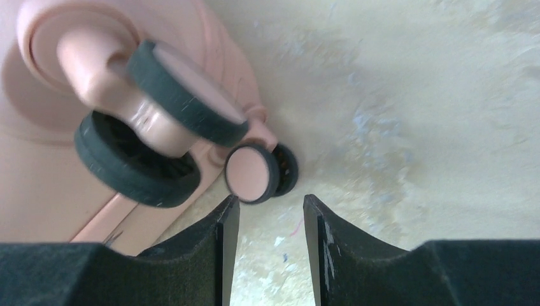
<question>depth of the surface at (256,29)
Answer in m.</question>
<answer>0.32</answer>
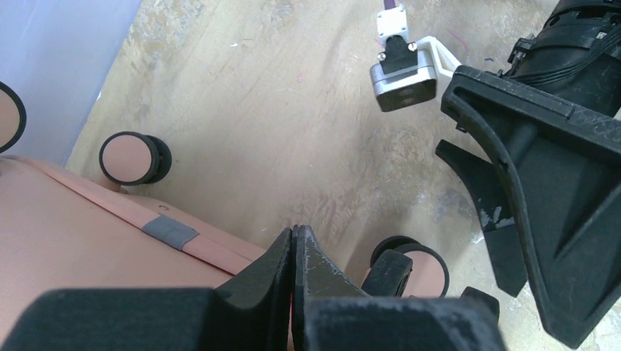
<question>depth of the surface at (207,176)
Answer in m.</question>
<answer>0.34</answer>
